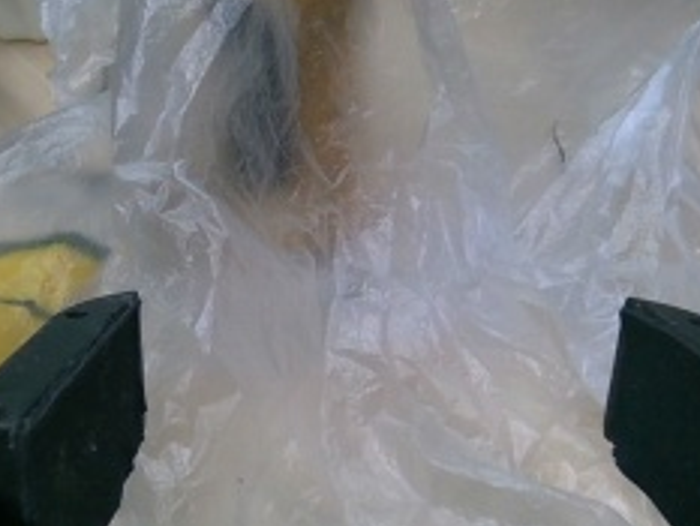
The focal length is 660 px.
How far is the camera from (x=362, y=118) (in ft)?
0.754

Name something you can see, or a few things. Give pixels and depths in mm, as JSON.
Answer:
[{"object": "bag", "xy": [458, 223], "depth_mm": 258}]

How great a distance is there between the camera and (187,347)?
219 millimetres

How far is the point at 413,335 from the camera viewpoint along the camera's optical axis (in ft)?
0.747

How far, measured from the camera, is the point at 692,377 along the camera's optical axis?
0.280ft

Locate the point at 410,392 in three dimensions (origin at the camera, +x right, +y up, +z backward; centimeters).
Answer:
(1.9, -4.2, -21.1)

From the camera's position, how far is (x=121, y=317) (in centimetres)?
8.7

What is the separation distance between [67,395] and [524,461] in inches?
6.12

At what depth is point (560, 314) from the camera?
23.6cm

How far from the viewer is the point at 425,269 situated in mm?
249

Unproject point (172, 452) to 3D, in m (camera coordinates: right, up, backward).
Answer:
(-0.054, -0.058, -0.196)

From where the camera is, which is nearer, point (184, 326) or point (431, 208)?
point (184, 326)

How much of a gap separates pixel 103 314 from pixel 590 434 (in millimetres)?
164

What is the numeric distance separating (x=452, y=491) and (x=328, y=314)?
7.6 cm

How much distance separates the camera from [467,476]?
0.625ft

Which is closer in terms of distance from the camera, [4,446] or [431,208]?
[4,446]

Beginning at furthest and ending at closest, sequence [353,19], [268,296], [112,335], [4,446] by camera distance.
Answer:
[268,296] > [353,19] > [112,335] > [4,446]

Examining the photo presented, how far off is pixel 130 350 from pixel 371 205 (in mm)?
173
